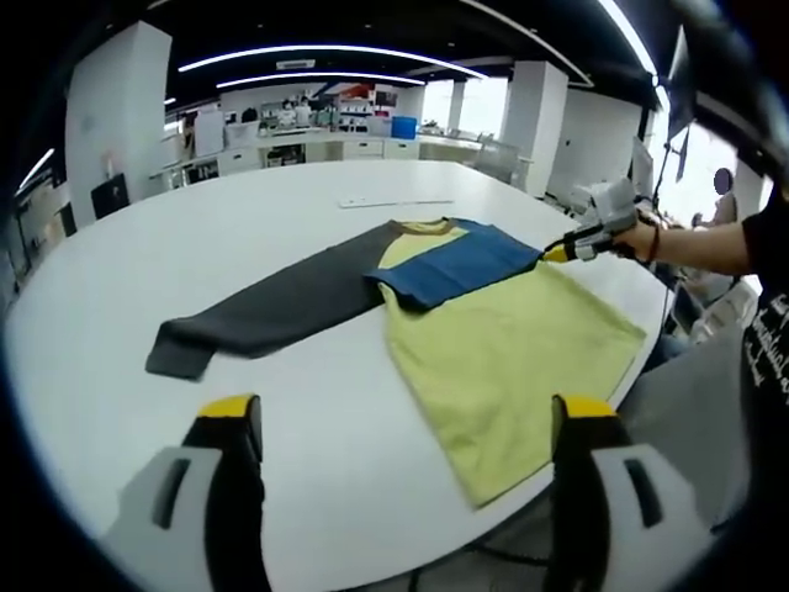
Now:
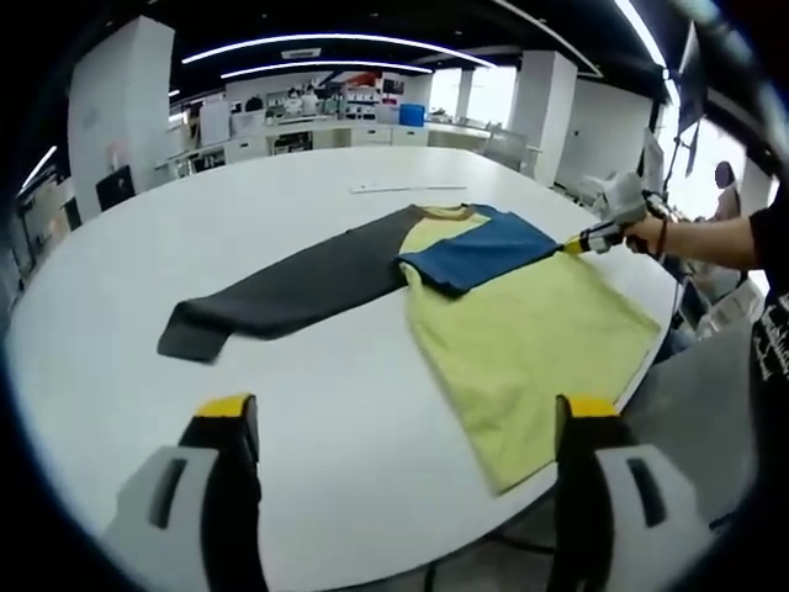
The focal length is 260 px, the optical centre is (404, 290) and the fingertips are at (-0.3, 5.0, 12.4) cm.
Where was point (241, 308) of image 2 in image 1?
[225, 327]
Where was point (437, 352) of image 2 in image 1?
[411, 369]
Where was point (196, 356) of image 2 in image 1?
[183, 374]
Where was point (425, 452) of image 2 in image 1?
[402, 467]
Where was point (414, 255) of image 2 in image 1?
[386, 272]
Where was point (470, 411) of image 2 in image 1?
[445, 427]
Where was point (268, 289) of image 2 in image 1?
[251, 307]
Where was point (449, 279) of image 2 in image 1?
[415, 293]
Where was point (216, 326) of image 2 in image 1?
[202, 344]
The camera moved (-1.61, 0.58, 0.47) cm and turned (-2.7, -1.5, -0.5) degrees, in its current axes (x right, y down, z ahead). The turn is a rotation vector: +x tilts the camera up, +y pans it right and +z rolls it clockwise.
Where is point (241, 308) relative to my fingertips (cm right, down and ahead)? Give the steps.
Match in image 1: (225, 327)
Lens distortion: too large to triangulate
Depth by eye ≈ 24.0 cm
Right of the camera ≈ -17.7 cm
Down from the camera ≈ 1.9 cm
From the fingertips = (right, down, depth) - fingertips = (-17.7, 1.9, 24.0) - (-0.3, 5.0, 12.4) = (-17.4, -3.1, 11.6) cm
Between the fingers? no
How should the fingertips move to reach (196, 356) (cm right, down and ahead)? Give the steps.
Match in image 1: (183, 374)
Lens distortion: too large to triangulate
Depth by eye ≈ 19.5 cm
Right of the camera ≈ -21.2 cm
Down from the camera ≈ 6.7 cm
From the fingertips = (right, down, depth) - fingertips = (-21.2, 6.7, 19.5) - (-0.3, 5.0, 12.4) = (-20.9, 1.7, 7.1) cm
Between the fingers? no
